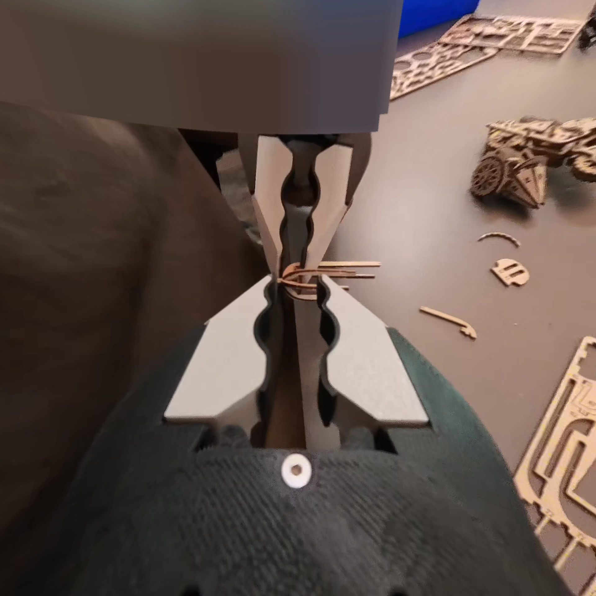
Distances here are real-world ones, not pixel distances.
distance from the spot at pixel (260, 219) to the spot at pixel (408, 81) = 382 millimeters
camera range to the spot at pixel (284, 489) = 47 millimeters
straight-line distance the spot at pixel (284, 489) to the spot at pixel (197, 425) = 27 millimeters
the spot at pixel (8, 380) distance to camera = 101 millimeters
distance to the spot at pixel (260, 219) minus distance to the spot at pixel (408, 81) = -198 millimeters
